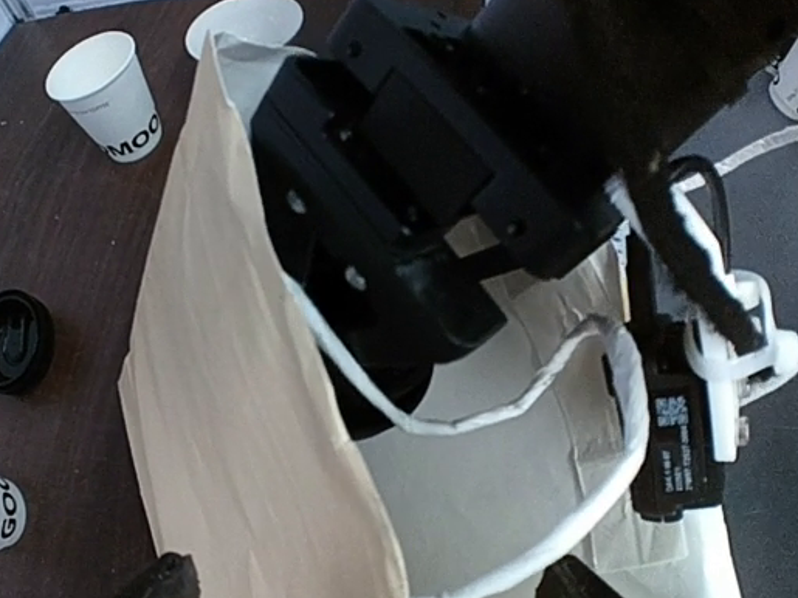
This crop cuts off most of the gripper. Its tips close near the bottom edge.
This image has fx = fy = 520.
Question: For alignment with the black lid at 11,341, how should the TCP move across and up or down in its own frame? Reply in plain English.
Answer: The alignment correction needed for the black lid at 11,341 in gripper coordinates is 31.4 cm to the left and 9.2 cm down.

